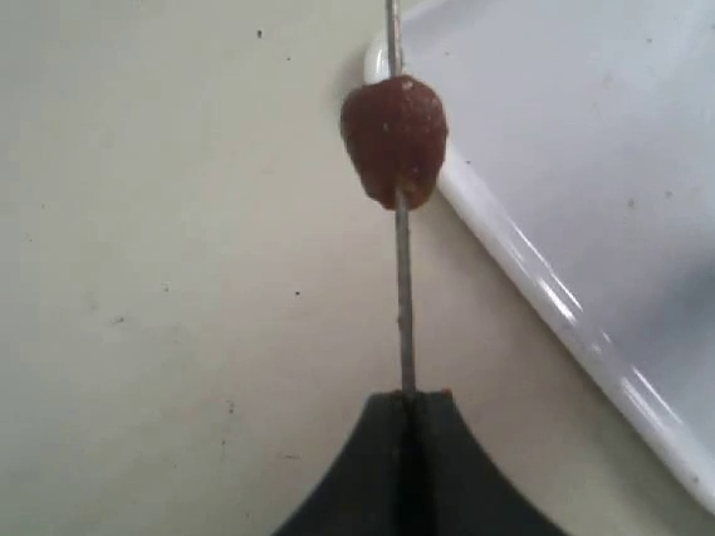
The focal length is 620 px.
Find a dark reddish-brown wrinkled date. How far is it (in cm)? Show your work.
Position in the image: (392, 118)
Edges: (381, 82), (417, 207)
Size in the image = √((417 − 381)² + (207 − 82)²) = 130 px
Physical size ≈ 2.3 cm
Distance from the camera = focal length × physical size ÷ size in the image = 620 × 2.3 ÷ 130 = 11.0 cm
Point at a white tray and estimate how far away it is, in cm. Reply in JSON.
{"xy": [623, 166], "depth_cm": 26.9}
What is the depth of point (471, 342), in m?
0.25
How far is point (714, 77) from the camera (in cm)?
28.2
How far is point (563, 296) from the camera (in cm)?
25.0
